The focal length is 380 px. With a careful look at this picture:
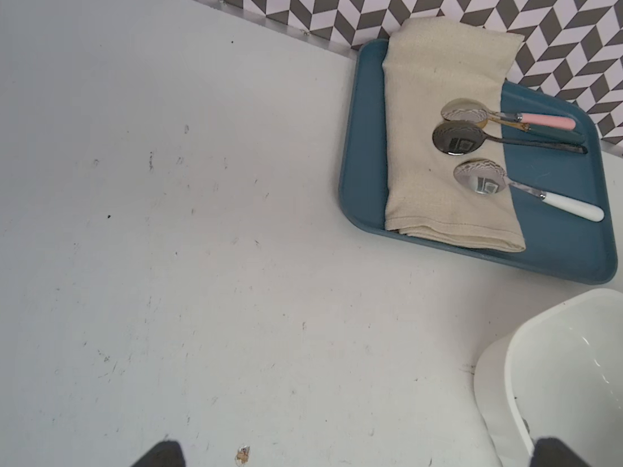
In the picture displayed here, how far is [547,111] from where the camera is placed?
46.0 cm

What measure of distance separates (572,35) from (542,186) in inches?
6.13

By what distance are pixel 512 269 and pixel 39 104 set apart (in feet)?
1.535

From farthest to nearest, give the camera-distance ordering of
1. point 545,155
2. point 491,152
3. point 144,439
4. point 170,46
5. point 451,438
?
point 545,155
point 491,152
point 170,46
point 451,438
point 144,439

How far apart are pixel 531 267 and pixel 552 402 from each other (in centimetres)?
11.6

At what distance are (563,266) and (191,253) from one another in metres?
0.375

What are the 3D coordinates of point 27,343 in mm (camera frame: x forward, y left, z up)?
(277, 199, -72)

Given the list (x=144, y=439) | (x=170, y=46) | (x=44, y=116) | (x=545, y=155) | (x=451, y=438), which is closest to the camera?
(x=144, y=439)

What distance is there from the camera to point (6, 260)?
0.292m

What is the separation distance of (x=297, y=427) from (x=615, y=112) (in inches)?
20.43

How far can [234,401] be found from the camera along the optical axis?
0.956 feet

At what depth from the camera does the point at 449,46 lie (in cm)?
40.2

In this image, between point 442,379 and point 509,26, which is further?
point 509,26

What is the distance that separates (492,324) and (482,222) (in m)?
0.092

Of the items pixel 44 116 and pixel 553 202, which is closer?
pixel 44 116

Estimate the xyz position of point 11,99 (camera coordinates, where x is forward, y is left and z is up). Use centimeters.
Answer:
(33.6, 26.0, 10.9)

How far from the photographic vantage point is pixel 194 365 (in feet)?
0.963

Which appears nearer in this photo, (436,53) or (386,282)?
(386,282)

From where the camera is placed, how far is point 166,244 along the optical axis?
12.60 inches

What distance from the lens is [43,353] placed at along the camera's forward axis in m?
0.277

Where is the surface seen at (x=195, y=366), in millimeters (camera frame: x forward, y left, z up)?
(294, 87, -94)

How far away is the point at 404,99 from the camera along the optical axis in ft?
1.319

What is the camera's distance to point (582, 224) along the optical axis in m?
0.418
